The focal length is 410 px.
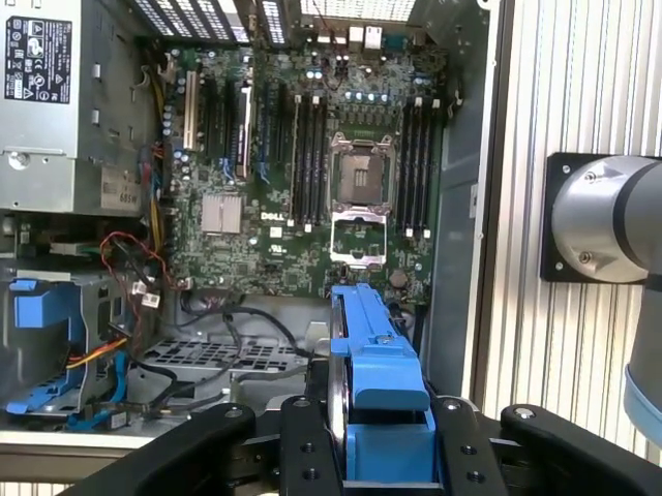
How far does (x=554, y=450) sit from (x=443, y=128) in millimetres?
432

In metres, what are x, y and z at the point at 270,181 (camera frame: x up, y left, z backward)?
(0.084, 0.070, -0.478)

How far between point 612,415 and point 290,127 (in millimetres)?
548

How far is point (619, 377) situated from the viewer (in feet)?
1.729

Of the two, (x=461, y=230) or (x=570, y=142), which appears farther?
(x=570, y=142)

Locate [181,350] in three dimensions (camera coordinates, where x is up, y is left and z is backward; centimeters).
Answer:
(-10.9, 16.7, -45.8)

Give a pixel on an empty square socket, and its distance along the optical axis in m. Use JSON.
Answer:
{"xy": [358, 190], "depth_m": 0.479}

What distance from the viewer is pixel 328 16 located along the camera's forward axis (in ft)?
1.411

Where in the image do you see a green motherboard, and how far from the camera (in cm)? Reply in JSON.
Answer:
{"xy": [309, 166], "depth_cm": 47.7}

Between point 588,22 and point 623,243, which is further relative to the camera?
point 588,22

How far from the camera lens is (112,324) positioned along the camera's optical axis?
0.375 meters

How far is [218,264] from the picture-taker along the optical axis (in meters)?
0.485

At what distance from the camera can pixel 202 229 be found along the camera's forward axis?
18.70 inches

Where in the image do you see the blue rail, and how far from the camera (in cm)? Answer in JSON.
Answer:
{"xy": [378, 355], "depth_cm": 11.9}

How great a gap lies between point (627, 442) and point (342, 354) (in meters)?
0.589

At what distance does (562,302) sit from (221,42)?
0.524 m

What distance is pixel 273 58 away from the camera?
472 millimetres

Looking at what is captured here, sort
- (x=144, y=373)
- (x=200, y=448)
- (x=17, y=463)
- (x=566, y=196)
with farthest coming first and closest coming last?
(x=566, y=196) > (x=144, y=373) > (x=17, y=463) > (x=200, y=448)

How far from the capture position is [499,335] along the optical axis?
1.713ft

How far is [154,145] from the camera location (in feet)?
1.465
